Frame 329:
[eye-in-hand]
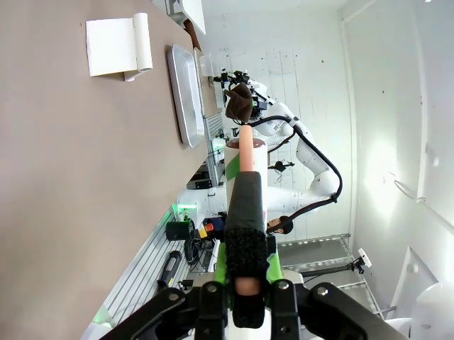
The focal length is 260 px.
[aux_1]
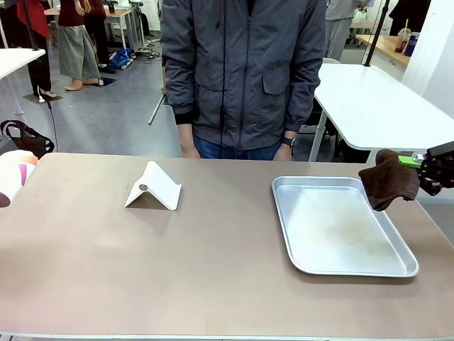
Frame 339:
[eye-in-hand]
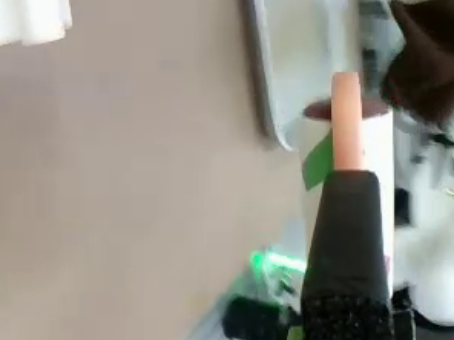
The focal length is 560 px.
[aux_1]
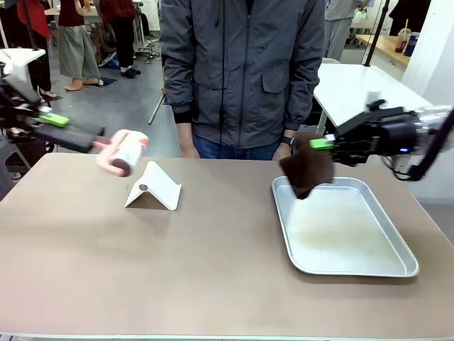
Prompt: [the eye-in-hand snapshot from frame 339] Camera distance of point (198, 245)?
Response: Looks like 60 cm.

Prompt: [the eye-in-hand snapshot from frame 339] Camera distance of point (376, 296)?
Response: It's about 11 cm away.

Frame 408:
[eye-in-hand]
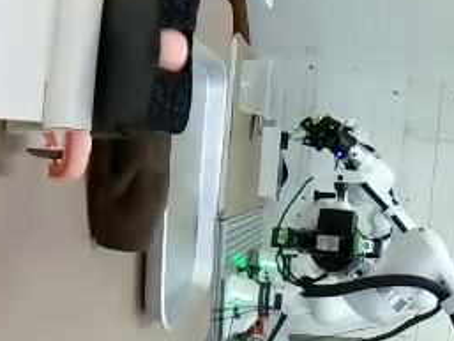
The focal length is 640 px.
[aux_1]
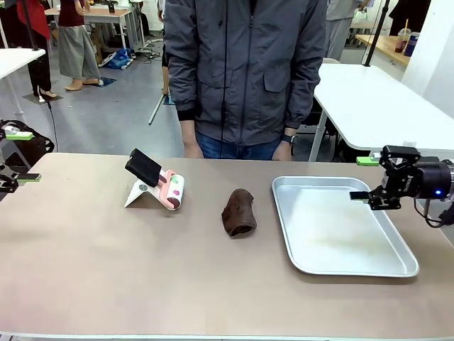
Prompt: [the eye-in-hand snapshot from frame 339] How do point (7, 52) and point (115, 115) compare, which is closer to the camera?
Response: Point (7, 52), by the look of it.

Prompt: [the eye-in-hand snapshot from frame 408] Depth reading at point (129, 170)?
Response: Roughly 58 cm.

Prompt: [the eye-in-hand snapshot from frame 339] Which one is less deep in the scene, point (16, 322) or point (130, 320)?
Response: Pretty sure it's point (16, 322).

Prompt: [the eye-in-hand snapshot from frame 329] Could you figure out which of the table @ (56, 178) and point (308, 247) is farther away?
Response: I think point (308, 247).

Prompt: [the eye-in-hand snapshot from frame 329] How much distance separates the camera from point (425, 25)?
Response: It's roughly 150 cm from the lens.

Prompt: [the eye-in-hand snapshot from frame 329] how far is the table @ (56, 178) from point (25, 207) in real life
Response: ~7 cm

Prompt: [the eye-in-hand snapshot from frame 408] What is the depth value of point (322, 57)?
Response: It's about 399 cm away.

